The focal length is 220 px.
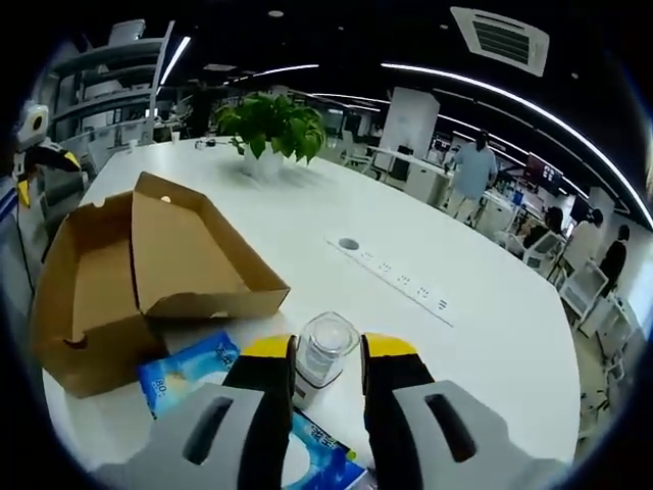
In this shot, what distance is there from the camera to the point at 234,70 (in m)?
4.29

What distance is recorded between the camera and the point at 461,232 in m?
0.66

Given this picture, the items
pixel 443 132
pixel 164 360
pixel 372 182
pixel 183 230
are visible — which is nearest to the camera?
pixel 164 360

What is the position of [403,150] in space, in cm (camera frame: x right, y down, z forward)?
(183.1, -219.6, 467.3)

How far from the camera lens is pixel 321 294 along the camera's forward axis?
0.30m

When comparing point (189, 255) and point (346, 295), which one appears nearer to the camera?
point (189, 255)

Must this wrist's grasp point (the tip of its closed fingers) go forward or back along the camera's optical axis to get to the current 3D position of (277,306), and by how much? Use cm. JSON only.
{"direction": "forward", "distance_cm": 10.8}

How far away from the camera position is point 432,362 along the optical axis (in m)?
0.22

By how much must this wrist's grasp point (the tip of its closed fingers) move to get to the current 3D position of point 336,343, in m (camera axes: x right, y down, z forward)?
(-0.007, -0.002, -0.024)

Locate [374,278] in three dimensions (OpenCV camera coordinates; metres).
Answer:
(0.078, 0.062, 0.351)

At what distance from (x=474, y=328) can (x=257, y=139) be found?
2.174 feet

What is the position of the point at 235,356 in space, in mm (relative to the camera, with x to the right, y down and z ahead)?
(-80, 100, 154)

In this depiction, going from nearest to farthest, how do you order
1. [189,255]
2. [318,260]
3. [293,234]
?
[189,255] → [318,260] → [293,234]

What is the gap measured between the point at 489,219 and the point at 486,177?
0.58 metres

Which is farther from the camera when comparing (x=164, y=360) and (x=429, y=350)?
(x=429, y=350)

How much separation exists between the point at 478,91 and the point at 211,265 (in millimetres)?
5058

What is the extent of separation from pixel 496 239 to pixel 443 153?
11.178ft

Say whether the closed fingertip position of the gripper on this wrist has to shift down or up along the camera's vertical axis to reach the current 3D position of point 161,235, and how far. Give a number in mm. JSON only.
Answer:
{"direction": "up", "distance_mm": 63}

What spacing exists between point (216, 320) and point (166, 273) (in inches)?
3.22

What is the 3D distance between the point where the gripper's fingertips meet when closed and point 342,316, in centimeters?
14.5

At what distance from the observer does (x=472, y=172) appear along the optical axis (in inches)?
77.20

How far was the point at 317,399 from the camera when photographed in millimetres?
167

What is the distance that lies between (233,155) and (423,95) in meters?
5.35

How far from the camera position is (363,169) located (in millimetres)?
3104

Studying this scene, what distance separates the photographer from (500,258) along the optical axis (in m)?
0.55

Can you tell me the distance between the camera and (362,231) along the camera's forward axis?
0.49m
